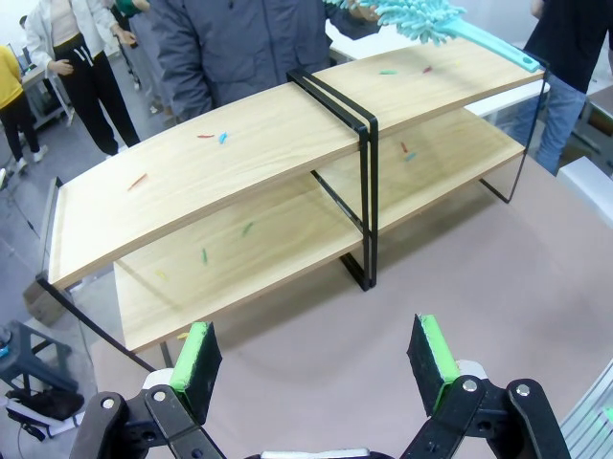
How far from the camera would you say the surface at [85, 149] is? 264.6 cm
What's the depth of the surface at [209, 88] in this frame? 86.5 cm
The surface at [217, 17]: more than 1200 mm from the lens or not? nope
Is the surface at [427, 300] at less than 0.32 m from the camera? nope
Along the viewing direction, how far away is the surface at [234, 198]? 36.6 cm
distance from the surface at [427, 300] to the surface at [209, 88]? 75.9 cm
